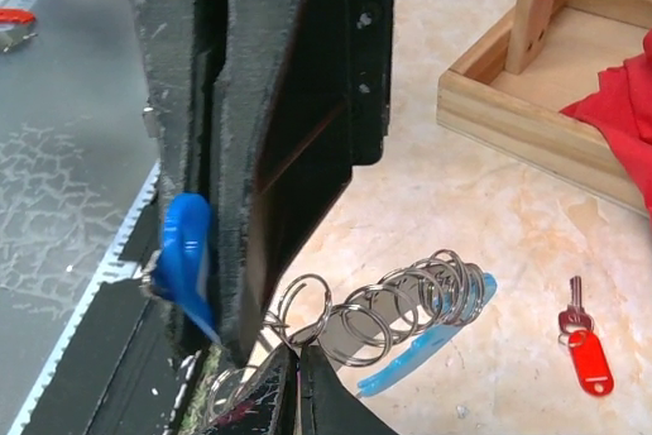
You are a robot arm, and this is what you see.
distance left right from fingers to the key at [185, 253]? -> It comes to 1.8 centimeters left.
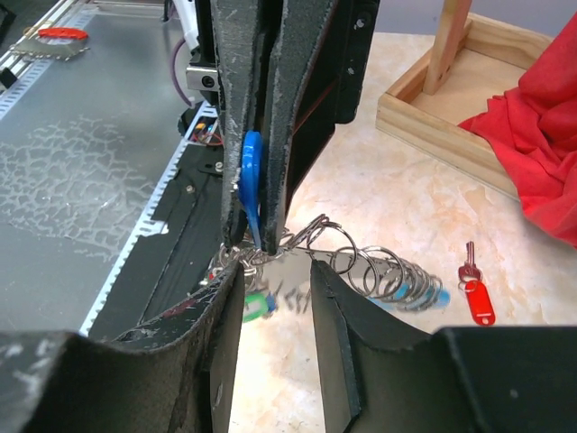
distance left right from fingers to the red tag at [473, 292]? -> It comes to 19.9 centimeters right.
